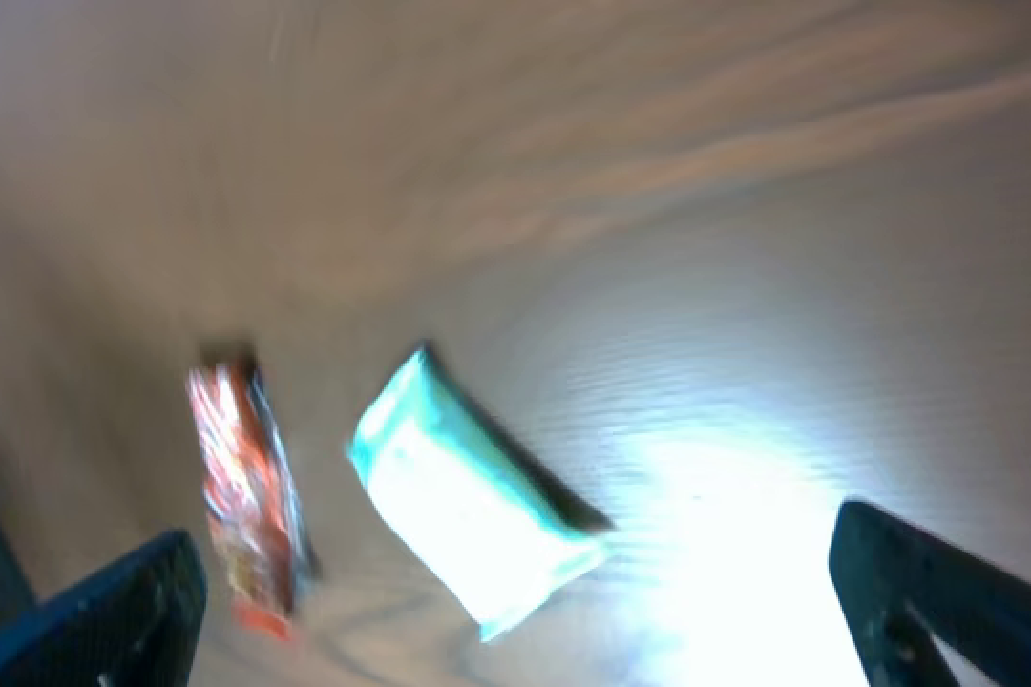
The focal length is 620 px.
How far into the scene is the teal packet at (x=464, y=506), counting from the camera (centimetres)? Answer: Maybe 29.4 centimetres.
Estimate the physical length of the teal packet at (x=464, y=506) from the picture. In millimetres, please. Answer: Somewhere around 129 millimetres.
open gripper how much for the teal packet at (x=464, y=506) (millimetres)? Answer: I'd put it at 72 millimetres.
